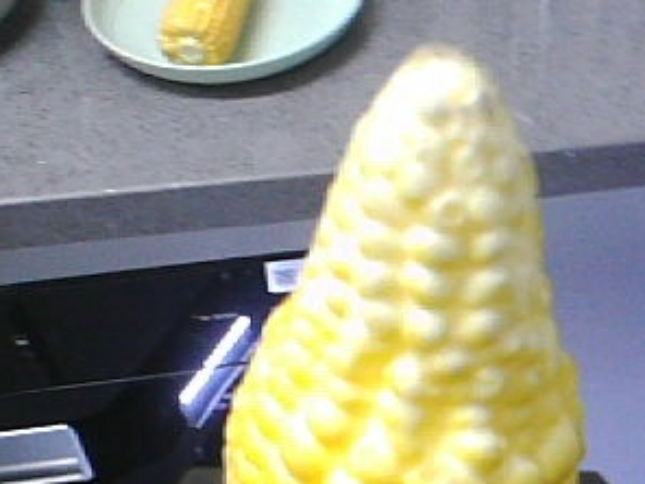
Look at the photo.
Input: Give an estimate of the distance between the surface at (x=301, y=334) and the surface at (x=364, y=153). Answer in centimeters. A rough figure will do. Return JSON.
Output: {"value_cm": 2}
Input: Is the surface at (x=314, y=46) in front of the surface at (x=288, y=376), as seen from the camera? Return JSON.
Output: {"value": false}
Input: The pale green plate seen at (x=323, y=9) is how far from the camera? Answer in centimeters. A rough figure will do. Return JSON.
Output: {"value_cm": 78}
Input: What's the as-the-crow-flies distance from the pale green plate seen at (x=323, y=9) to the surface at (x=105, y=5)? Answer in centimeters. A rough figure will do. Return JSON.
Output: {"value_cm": 16}
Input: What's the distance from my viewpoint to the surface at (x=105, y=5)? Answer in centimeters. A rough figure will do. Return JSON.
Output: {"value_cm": 80}
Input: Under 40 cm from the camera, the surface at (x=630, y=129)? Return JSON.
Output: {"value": false}
